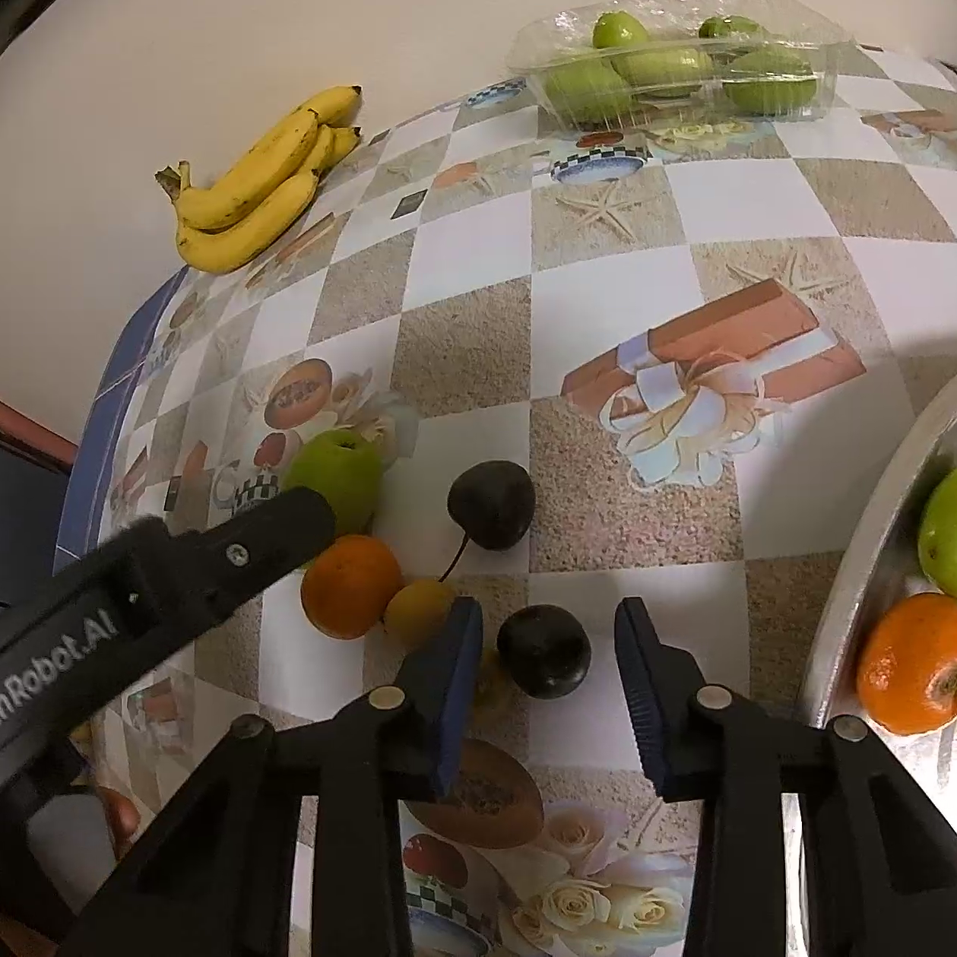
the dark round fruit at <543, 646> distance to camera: 4.6 inches.
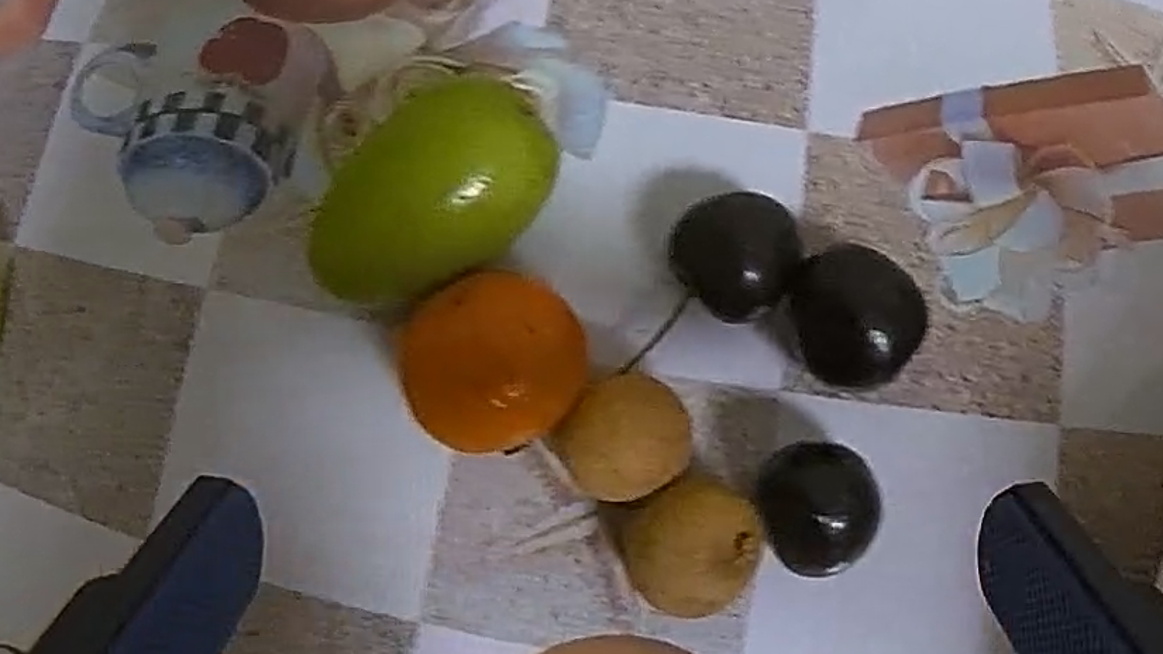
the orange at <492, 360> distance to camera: 6.0 inches.
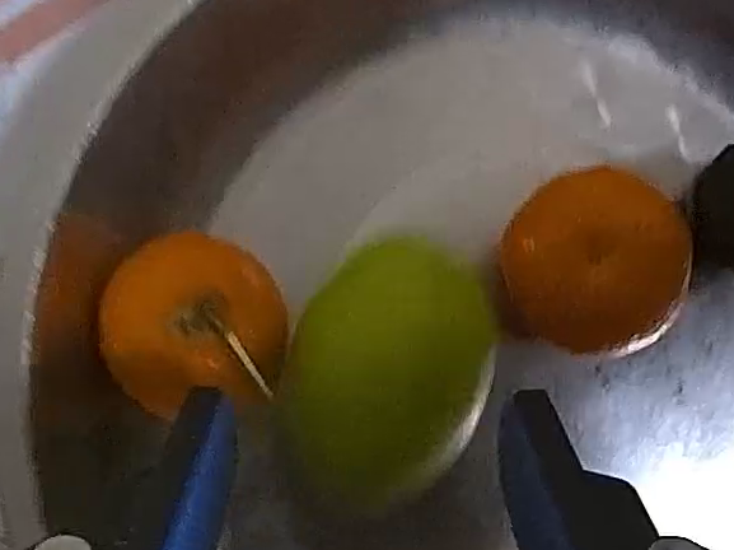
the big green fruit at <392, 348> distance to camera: 5.5 inches.
